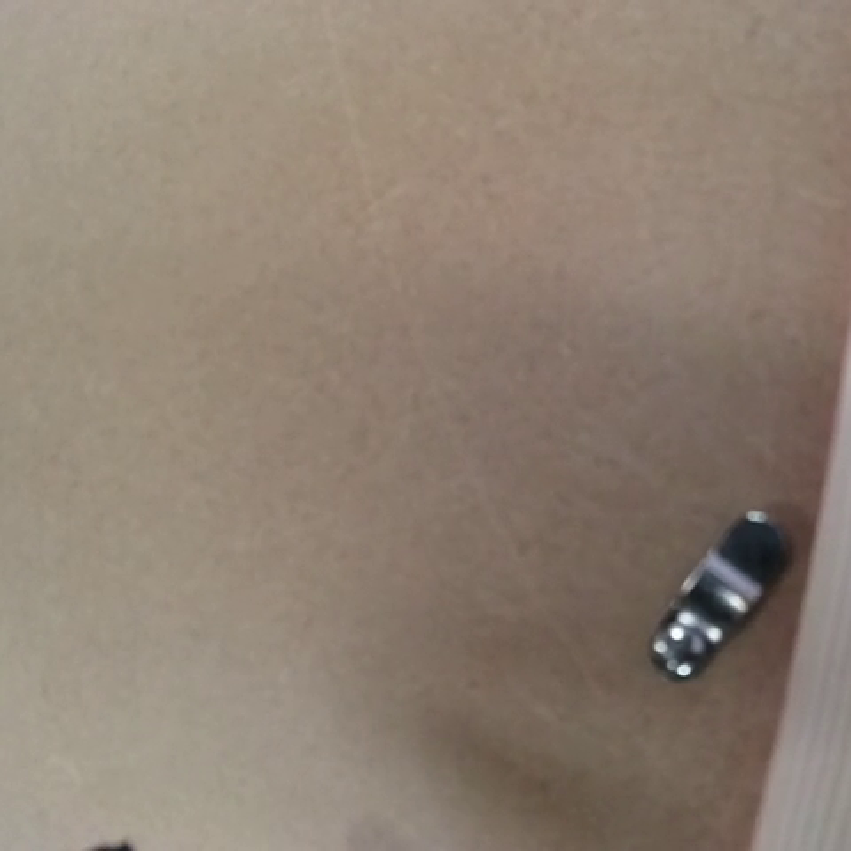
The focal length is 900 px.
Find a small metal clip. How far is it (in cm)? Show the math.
Position in the image: (722, 593)
Endpoints: (659, 671), (775, 526)
Span in the image = sqrt((775 - 659)^2 + (671 - 526)^2) = 186 px
True span: about 2.2 cm
Depth = focal length * true span / span in the image = 900 * 2.2 / 186 = 10.6 cm
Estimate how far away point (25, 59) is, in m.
0.17
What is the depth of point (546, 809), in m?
0.12
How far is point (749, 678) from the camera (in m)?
0.11
